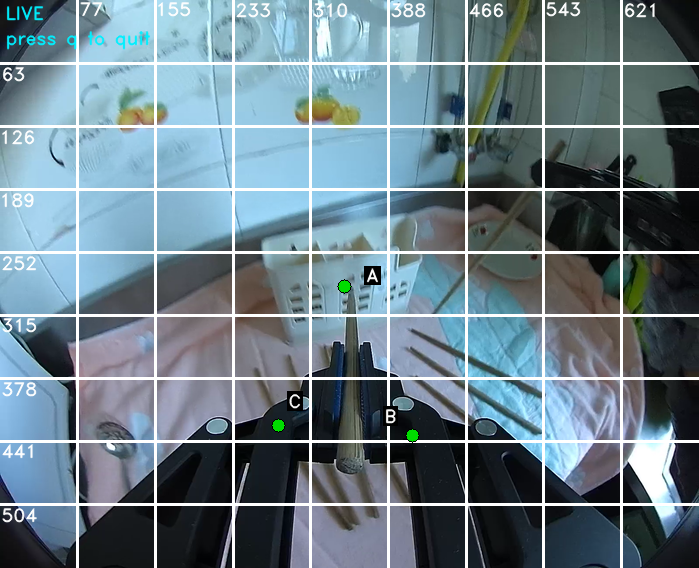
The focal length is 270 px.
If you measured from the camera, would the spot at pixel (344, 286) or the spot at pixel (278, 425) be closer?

spot at pixel (278, 425)

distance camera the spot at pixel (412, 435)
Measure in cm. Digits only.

6.4

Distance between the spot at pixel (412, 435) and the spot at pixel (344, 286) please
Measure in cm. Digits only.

24.4

